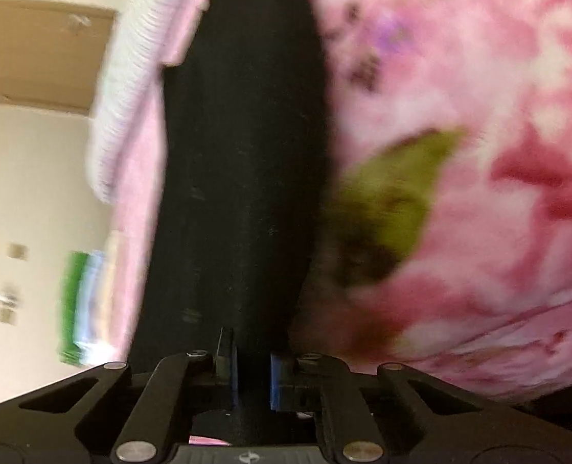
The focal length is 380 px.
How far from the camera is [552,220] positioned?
95 millimetres

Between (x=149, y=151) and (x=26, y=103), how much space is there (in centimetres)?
220.0

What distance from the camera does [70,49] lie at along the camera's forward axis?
1980 millimetres

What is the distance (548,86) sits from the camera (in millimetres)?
93

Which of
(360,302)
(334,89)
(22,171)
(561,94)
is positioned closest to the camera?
(561,94)

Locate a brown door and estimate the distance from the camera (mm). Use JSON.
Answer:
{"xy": [19, 51], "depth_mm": 1846}

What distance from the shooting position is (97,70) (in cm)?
217.4

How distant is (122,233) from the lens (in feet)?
3.228

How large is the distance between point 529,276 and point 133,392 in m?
0.120

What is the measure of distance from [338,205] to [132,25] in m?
1.017

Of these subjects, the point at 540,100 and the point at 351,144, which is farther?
the point at 351,144

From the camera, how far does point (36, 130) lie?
2183mm

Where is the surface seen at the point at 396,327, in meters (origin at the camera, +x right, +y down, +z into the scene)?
(0.044, 0.037, 0.143)

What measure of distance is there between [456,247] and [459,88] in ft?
0.191

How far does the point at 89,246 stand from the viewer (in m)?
1.984

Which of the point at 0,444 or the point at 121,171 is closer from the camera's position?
the point at 0,444

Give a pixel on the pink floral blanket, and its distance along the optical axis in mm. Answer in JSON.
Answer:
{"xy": [510, 138], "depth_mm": 106}

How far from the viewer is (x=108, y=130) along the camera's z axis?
3.650ft

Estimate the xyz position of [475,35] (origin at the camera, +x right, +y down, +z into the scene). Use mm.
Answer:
(72, -74, 116)
